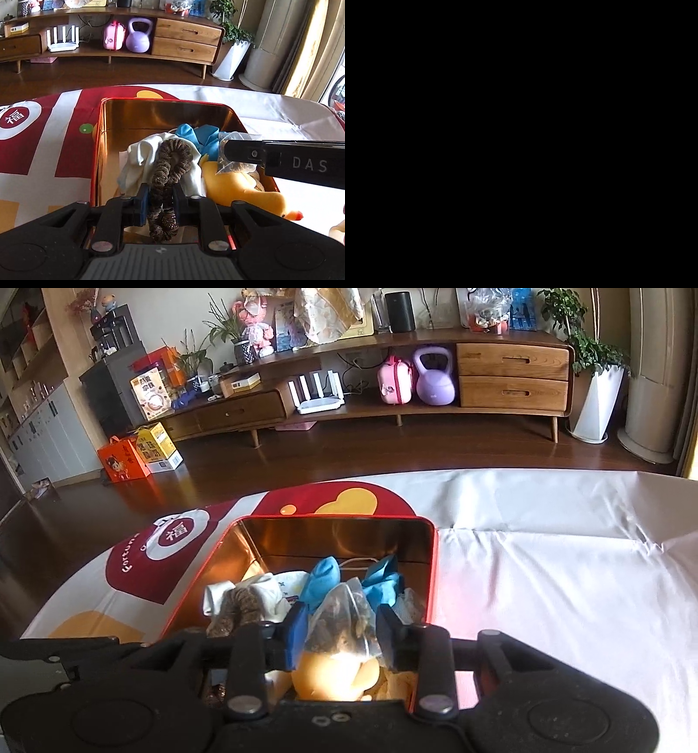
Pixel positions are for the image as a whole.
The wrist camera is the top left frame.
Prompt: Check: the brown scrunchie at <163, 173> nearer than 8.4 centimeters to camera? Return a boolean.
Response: False

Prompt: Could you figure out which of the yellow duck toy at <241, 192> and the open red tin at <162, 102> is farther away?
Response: open red tin

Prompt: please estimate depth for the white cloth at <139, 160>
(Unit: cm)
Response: 15.6

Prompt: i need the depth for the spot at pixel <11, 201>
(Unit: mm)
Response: 161

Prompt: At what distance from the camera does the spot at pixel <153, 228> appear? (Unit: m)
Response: 0.127

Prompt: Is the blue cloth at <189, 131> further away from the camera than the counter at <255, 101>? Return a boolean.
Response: False

